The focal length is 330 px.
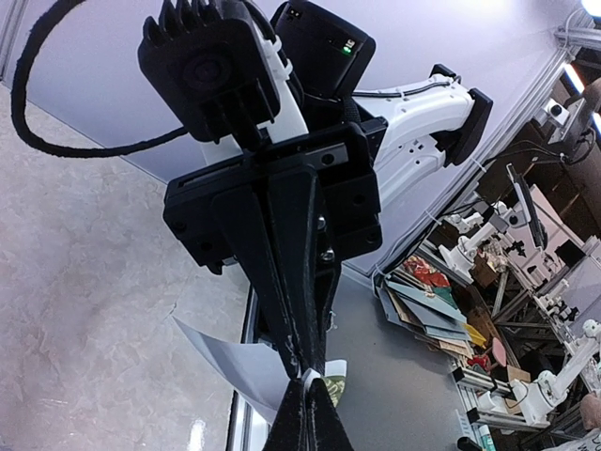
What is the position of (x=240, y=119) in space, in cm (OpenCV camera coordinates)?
(-2.2, -3.8, 11.3)

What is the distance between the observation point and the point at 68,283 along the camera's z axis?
30.7cm

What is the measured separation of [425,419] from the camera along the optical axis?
487 mm

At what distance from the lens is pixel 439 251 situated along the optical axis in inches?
51.20

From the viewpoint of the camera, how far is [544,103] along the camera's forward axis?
1.771 ft

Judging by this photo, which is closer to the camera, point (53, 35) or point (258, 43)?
point (258, 43)

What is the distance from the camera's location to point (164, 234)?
47.2 centimetres

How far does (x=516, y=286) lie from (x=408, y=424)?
11.471 ft

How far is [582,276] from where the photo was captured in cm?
253.6

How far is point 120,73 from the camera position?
1.721 ft

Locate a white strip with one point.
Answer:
(230, 363)

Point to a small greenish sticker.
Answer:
(336, 381)

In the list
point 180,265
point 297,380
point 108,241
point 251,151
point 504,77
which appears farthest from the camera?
point 504,77

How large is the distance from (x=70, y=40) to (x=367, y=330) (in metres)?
0.826

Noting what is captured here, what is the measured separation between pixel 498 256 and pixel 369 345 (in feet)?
10.500

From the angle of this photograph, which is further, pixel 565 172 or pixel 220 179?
pixel 565 172

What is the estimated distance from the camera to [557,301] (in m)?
2.456

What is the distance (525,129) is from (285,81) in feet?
2.167

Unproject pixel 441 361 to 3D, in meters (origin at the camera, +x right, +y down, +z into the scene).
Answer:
(0.320, 0.308, 0.670)
